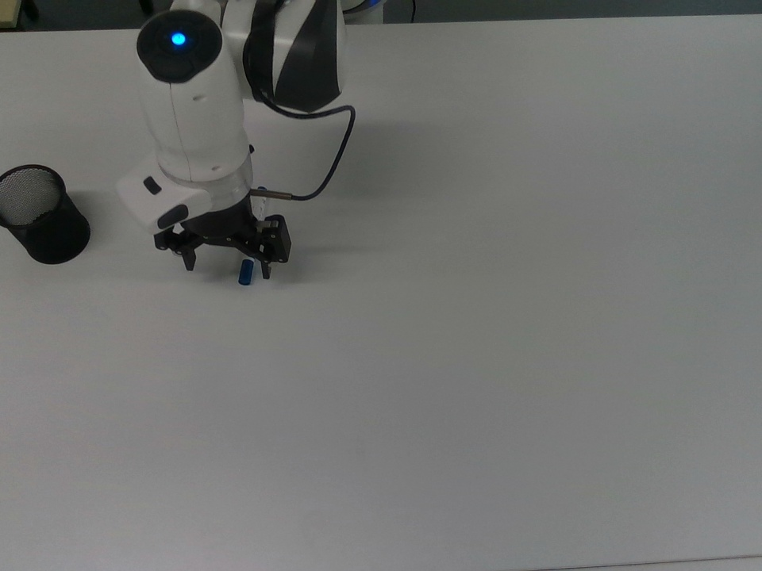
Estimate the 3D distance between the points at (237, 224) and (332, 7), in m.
0.240
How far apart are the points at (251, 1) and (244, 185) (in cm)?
16.9
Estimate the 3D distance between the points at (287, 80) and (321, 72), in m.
0.032
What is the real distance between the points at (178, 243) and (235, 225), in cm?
11.4
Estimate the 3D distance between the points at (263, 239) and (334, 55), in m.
0.254
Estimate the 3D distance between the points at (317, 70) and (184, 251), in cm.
29.4
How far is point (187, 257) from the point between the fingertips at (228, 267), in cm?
5.2
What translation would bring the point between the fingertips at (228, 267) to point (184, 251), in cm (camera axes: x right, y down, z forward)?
-4.1, -1.7, -4.5
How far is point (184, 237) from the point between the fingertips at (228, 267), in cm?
6.7
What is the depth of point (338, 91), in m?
0.678
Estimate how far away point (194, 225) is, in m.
0.730
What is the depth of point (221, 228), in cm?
73.2
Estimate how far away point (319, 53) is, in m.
0.634
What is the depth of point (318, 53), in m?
0.634
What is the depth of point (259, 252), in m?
0.806
